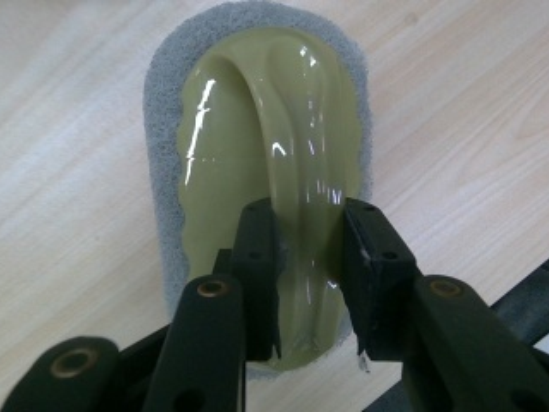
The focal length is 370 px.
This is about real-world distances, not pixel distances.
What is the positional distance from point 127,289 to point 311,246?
0.350 feet

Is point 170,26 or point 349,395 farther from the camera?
point 349,395

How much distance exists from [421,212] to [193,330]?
0.158 m

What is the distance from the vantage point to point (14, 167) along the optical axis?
15.3 centimetres

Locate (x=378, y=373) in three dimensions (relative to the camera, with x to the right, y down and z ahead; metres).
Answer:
(0.057, 0.092, 0.204)

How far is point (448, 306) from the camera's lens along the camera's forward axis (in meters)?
0.067

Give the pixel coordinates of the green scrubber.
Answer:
(270,162)

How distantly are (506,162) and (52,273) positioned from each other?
22.7 cm

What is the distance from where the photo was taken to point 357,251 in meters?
0.087

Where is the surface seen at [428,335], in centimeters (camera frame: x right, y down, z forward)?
(2.7, 2.3, 6.5)

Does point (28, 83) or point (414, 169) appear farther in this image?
point (414, 169)

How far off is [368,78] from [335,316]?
112mm

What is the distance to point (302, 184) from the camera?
0.102 m

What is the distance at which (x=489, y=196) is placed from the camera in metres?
0.195

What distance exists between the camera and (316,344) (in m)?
0.116

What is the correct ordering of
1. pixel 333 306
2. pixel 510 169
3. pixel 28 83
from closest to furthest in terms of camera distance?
pixel 333 306
pixel 28 83
pixel 510 169

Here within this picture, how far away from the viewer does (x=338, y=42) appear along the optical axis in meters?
0.163

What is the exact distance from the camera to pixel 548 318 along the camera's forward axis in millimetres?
302
